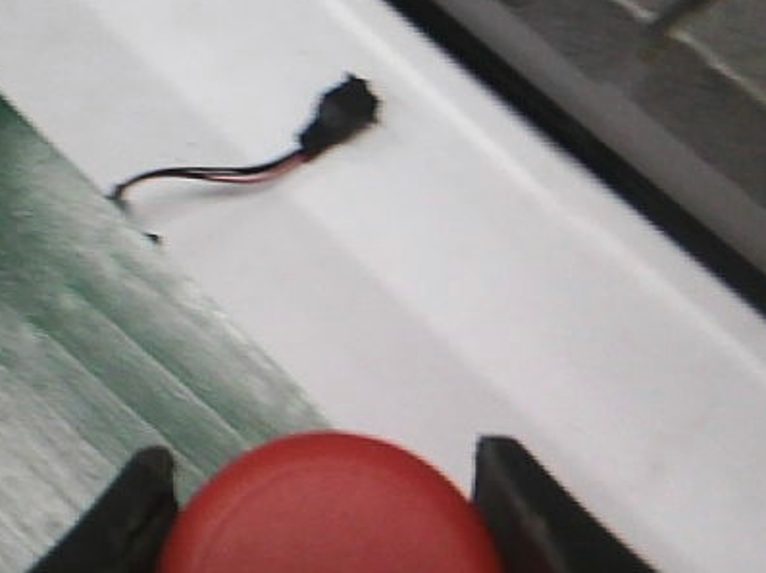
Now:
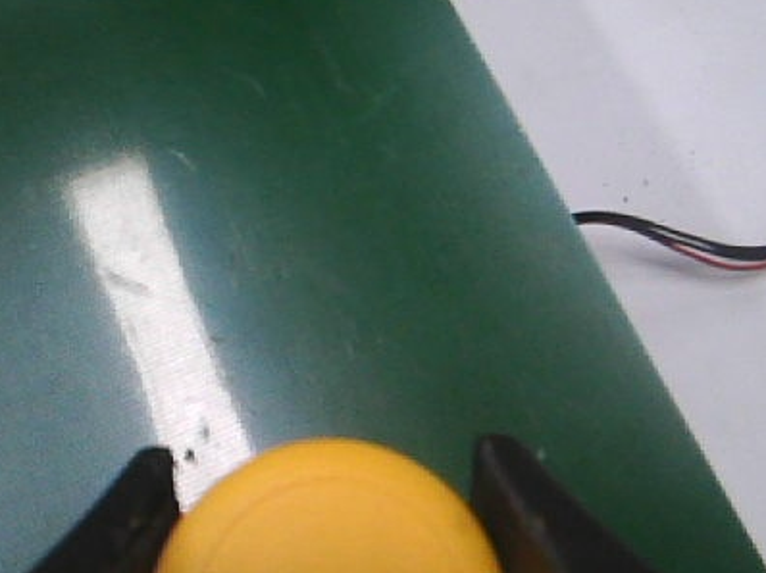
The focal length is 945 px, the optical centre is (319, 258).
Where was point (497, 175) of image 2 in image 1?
[28, 160]
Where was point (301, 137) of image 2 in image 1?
out of view
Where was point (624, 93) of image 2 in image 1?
[159, 88]
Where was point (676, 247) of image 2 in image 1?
[212, 178]
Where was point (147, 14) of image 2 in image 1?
out of view
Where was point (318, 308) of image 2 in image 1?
out of view
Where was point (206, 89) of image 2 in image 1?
out of view
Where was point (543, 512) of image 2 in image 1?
on the gripper
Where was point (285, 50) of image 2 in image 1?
out of view
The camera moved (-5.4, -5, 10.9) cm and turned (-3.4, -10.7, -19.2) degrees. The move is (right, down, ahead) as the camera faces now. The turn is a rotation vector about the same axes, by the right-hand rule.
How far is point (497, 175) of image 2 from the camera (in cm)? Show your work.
In image 1: (28, 160)
Lens distortion: small
With the camera's turn undone = (28, 160) rotated by (3.4, 10.7, 19.2) degrees = (263, 49)
Shift in x = 263 - 497 = -234 px
Pixels from centre = 263 - 319 = -56 px
Depth = (focal length × move right - pixels from centre × move ahead) / shift = (945 × (-5.4) - (-56) × 10.9) / (-234) = (-5103 - (-610.4)) / (-234) = -4492.6 / (-234) = 19.2 cm
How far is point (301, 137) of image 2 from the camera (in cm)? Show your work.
In image 1: out of view, so can't triangulate
Depth ≈ 19.7 cm
